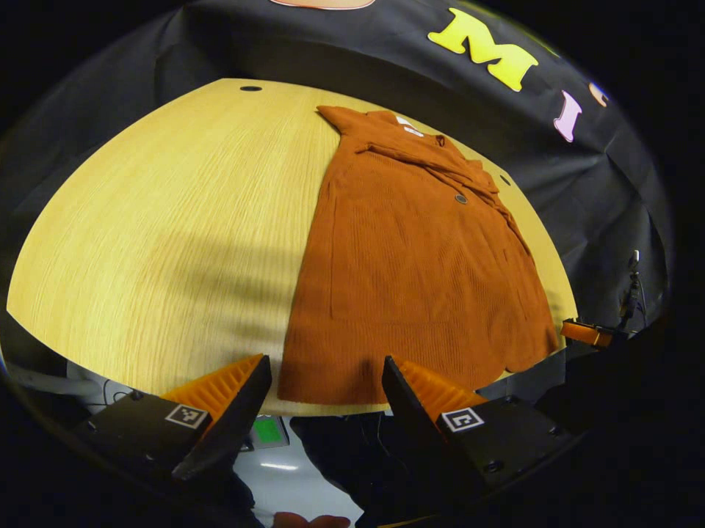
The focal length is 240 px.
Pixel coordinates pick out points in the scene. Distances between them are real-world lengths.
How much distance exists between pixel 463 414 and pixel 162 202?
0.849ft

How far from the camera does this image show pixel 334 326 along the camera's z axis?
0.518 feet

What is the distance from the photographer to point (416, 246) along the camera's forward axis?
23.3 centimetres

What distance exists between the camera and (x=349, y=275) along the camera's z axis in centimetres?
18.5

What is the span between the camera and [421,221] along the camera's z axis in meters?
0.260

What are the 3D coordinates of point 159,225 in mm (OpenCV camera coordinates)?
(-152, -37, 139)

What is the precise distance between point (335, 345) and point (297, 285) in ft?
0.183

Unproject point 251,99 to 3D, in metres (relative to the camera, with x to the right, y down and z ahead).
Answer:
(-0.186, -0.369, 0.317)

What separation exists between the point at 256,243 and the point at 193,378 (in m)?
0.120

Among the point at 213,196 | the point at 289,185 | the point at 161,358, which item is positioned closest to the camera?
the point at 161,358

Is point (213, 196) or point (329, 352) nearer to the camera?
point (329, 352)

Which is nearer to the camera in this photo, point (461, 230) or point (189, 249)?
point (189, 249)

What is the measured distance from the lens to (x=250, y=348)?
0.422 feet

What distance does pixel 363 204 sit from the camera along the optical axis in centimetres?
23.7

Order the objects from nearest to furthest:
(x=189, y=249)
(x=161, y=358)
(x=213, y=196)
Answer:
(x=161, y=358)
(x=189, y=249)
(x=213, y=196)

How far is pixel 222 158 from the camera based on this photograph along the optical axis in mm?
203

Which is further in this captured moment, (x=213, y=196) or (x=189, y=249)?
(x=213, y=196)

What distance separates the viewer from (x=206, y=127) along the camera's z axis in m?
0.224

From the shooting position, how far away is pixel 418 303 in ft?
0.644

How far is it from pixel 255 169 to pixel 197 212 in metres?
0.085

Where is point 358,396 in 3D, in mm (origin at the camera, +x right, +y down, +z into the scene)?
(6, 103, 138)

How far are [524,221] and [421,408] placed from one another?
64.5cm

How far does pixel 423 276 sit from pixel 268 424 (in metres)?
0.427
